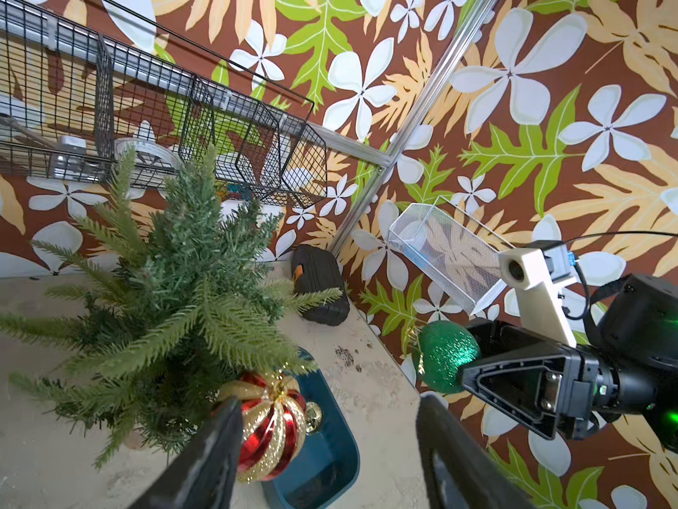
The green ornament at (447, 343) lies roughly 6.8 inches from the fingertips.
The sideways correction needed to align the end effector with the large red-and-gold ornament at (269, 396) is 1.7 inches to the left.
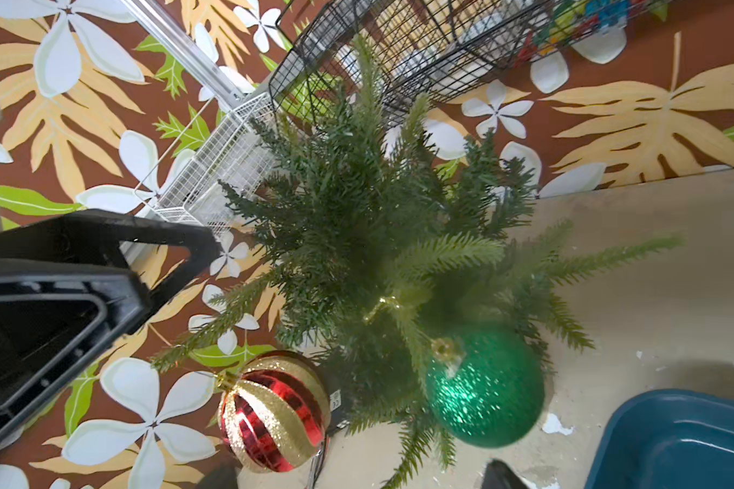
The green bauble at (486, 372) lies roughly 3.7 inches from the fingertips.
